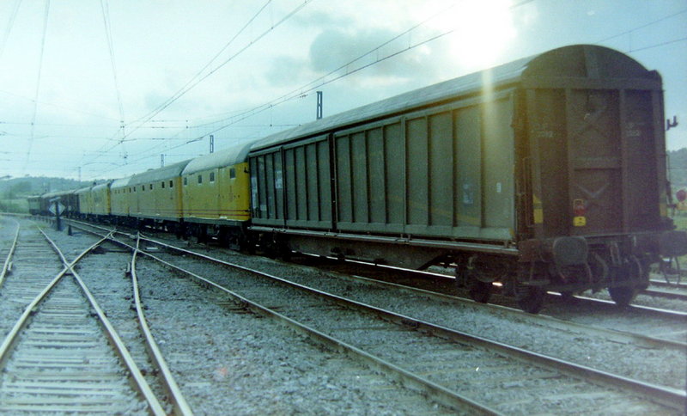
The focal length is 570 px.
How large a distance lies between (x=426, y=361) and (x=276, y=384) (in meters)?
1.60

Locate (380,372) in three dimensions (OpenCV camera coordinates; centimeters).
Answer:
(36, 159, 552)

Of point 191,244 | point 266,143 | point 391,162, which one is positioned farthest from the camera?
point 191,244

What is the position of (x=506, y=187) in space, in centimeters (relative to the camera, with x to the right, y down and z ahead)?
(220, -27, 770)

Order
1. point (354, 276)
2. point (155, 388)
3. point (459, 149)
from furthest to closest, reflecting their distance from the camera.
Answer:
point (354, 276) → point (459, 149) → point (155, 388)

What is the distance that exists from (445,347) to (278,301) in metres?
4.10

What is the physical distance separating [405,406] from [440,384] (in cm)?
62

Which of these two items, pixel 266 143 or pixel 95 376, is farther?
pixel 266 143

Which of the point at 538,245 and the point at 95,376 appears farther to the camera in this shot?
the point at 538,245

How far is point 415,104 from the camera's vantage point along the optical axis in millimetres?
9414

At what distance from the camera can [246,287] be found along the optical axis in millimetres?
11500

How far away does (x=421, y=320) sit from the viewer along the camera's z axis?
777 cm

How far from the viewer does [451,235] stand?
8.74 m

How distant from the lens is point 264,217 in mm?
16266

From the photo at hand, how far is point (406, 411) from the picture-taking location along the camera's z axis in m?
4.53

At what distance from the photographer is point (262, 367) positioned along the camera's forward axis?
5.90 meters

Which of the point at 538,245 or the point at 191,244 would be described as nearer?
the point at 538,245

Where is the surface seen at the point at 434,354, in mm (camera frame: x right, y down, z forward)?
(979, 1583, 6152)

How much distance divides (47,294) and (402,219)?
6.93 metres

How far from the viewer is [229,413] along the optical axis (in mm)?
4582

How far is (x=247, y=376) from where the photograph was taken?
220 inches

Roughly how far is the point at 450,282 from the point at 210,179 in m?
12.1

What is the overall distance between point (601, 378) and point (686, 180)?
3440 cm
